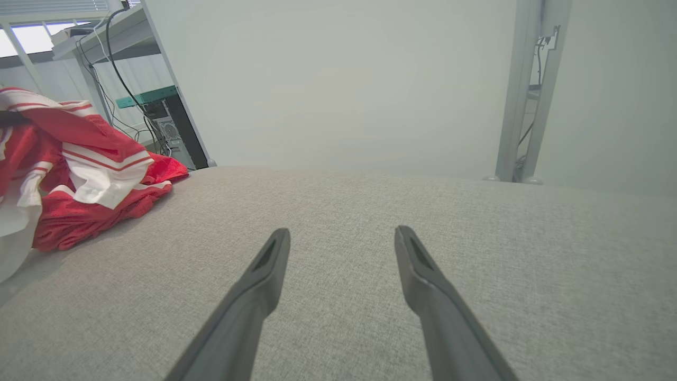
(1) What's the range from the camera to point <173, 76>, in cm?
Solution: 82.3
(2) Camera-to-point <375, 353> range, in cm?
Solution: 12.6
(3) Estimate the real-world distance between point <110, 325> and point <204, 90>. Report lengths in cm.
Solution: 79.7
(4) I want the one farther from the camera, point <204, 90> or point <230, 250>.
Solution: point <204, 90>
